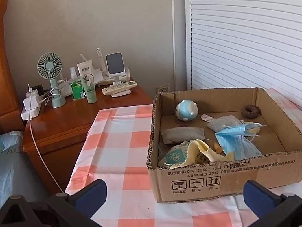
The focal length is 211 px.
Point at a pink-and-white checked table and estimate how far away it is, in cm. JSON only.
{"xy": [121, 139], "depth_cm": 44.3}
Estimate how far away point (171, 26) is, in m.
0.976
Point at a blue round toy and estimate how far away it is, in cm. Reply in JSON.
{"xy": [186, 110], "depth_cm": 44.0}
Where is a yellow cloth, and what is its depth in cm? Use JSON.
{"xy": [192, 148], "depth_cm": 25.5}
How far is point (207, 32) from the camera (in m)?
0.857
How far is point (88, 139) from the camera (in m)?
0.455
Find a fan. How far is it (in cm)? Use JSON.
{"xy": [49, 66], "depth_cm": 64.6}
